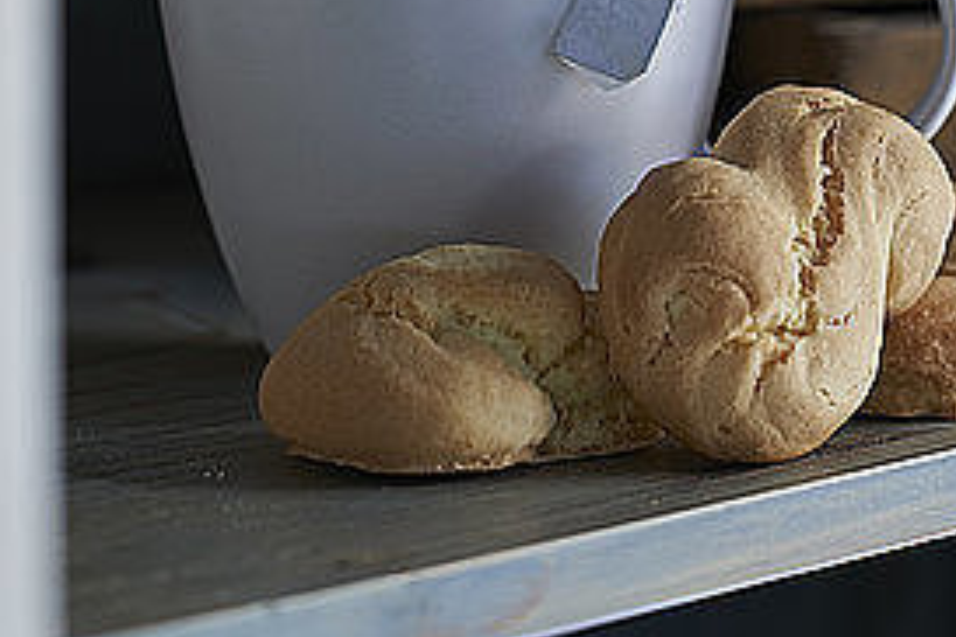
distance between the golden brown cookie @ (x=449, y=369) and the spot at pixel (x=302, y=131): 0.065 meters
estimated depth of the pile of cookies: 0.650 meters
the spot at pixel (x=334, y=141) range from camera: 0.703 meters
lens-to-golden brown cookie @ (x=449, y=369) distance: 0.653 meters
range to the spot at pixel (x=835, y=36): 0.786 meters
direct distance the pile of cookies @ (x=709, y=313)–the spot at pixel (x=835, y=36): 0.140 meters
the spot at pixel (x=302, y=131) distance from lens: 0.705 meters
